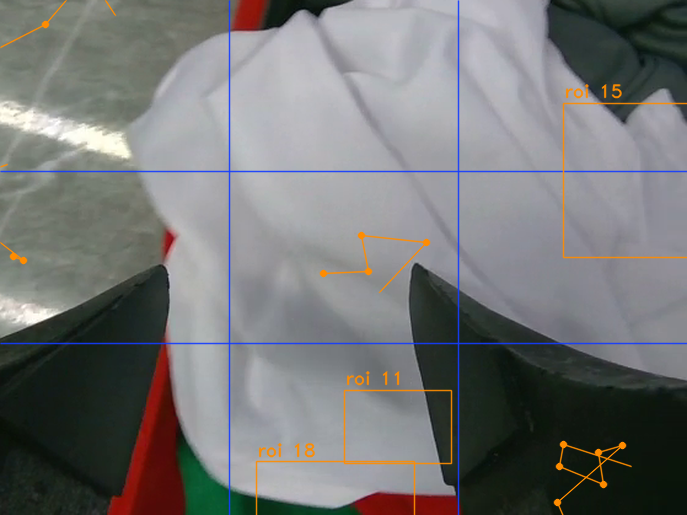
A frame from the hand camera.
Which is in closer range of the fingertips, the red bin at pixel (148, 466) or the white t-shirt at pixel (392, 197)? The white t-shirt
